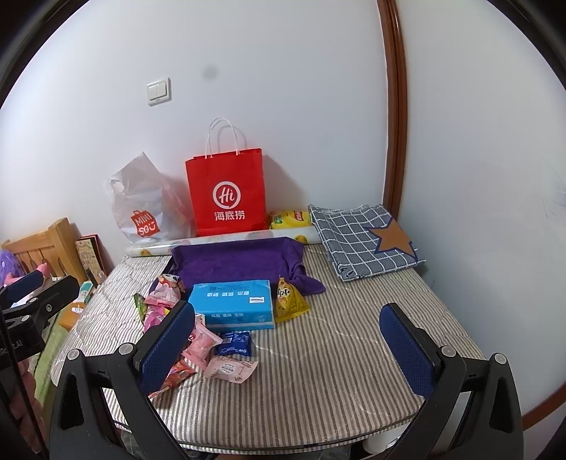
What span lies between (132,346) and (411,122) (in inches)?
31.77

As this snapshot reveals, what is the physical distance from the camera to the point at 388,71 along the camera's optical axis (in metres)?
0.524

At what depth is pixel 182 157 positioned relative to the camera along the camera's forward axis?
63.1cm

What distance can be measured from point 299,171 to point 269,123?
192mm

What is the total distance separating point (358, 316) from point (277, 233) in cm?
34.2

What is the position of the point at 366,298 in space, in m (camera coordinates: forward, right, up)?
(0.434, 0.168, -0.122)

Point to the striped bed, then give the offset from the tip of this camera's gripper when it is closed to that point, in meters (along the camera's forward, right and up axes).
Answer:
[318,372], offset (0.162, 0.047, -0.166)

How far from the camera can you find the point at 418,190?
23.93 inches

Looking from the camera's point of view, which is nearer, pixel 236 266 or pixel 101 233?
pixel 236 266

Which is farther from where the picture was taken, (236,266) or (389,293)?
(236,266)

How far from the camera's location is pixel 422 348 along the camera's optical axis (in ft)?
0.212

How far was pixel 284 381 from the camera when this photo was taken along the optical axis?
0.279 m

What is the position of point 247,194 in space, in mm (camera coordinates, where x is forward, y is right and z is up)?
(614, -117, 135)

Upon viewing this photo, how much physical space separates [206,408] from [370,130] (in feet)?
2.801

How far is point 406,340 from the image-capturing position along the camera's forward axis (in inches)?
2.95

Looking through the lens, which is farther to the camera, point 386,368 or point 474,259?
point 474,259

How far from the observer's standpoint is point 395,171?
2.261ft

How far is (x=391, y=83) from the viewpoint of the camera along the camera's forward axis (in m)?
0.533
